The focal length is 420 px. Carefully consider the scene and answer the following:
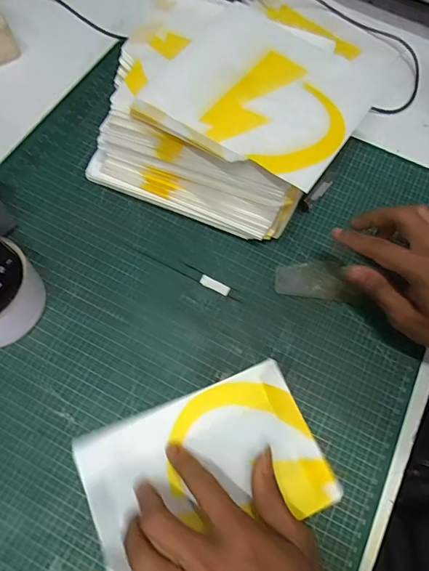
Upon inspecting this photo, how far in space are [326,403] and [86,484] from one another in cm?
19.8

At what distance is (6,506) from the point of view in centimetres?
30.3

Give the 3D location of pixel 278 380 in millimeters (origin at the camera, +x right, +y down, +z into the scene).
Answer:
(54, 80, 350)

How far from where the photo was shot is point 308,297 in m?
0.39

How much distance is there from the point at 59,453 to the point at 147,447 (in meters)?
0.07

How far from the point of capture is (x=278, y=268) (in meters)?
0.40

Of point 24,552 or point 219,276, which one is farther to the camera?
point 219,276

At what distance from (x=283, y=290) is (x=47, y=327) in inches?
8.35

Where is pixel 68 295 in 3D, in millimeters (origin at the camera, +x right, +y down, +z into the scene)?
(-130, 9, 374)

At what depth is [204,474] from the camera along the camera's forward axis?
0.949 feet

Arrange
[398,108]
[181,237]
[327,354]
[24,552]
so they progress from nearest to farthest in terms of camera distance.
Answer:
1. [24,552]
2. [327,354]
3. [181,237]
4. [398,108]

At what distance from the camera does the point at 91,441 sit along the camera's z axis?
1.055 ft

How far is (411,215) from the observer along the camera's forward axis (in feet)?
1.17

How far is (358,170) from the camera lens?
17.81 inches

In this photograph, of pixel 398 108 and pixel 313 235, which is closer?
pixel 313 235

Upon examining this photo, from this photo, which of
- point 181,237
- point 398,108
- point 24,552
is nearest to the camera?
point 24,552

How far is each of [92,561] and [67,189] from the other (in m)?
0.32

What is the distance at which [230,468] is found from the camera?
321 mm

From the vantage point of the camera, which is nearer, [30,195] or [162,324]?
[162,324]

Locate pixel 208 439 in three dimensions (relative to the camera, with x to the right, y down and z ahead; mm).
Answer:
(-5, 122, 329)

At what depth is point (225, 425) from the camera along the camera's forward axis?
1.097 feet

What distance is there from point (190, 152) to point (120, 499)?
29.1 cm

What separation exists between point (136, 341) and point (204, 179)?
0.16m
